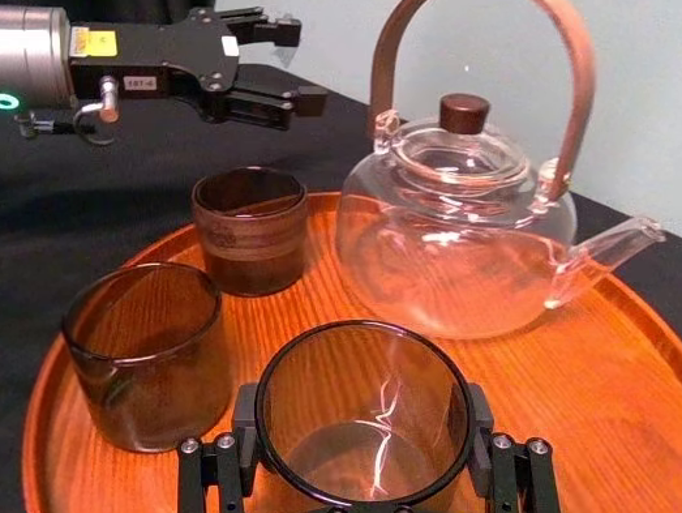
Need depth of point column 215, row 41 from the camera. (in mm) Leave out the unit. 322
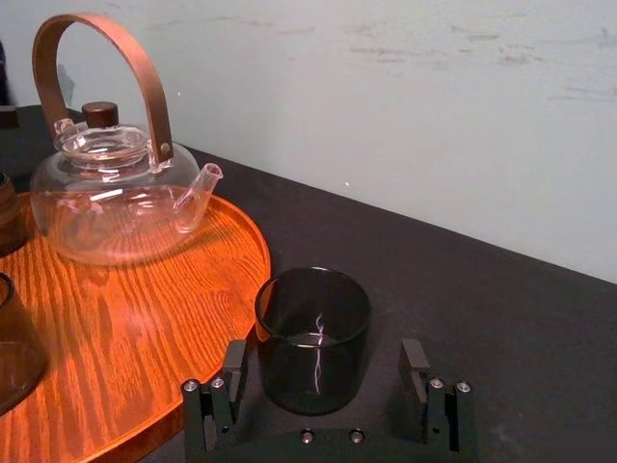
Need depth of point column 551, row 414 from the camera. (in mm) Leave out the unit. 219
